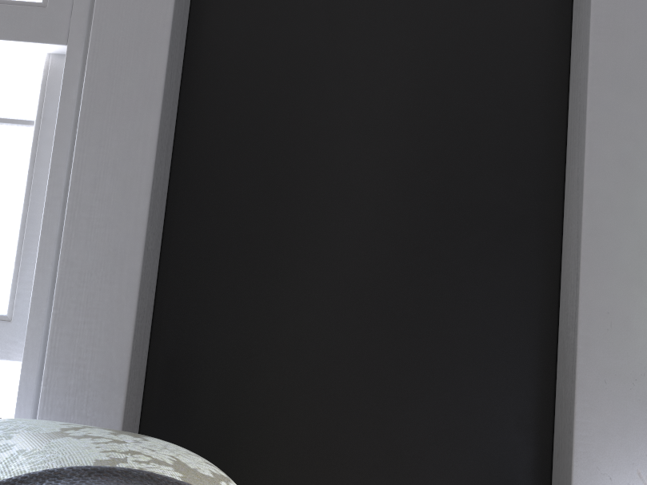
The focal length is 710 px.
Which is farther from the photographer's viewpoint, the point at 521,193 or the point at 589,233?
the point at 521,193

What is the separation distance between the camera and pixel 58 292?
151 cm

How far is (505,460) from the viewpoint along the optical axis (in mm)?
1570

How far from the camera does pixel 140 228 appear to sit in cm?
153

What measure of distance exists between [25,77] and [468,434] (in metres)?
1.33

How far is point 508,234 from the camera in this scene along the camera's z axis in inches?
65.2

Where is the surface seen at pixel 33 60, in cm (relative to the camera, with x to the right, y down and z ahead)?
(-69, -43, 172)

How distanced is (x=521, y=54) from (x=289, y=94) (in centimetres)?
57

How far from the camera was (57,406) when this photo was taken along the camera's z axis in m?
1.48

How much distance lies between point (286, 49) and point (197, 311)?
67 cm

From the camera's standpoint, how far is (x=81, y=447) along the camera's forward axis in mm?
742

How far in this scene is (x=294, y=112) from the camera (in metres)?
1.71

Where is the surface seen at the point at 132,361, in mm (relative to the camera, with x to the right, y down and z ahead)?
(-405, 253, 1503)

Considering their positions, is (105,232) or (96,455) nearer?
(96,455)

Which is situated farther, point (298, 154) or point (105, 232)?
point (298, 154)

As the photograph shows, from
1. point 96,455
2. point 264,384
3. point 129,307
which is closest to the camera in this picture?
point 96,455

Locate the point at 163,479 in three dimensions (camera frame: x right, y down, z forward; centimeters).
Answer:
(-14, 21, 63)

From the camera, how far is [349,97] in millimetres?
1718

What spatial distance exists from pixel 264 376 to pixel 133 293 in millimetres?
349

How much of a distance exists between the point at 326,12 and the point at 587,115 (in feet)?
2.19

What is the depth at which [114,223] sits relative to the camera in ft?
5.04

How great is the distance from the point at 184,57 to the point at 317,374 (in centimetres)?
83

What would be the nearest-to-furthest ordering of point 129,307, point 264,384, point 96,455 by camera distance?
point 96,455
point 129,307
point 264,384
